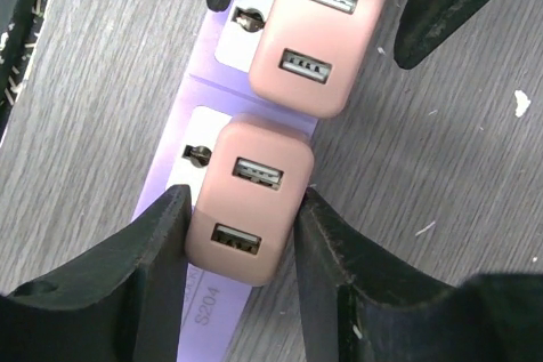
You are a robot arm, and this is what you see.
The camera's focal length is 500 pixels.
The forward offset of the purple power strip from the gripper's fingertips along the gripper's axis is 3.7 centimetres.
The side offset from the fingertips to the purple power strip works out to 0.9 centimetres left.
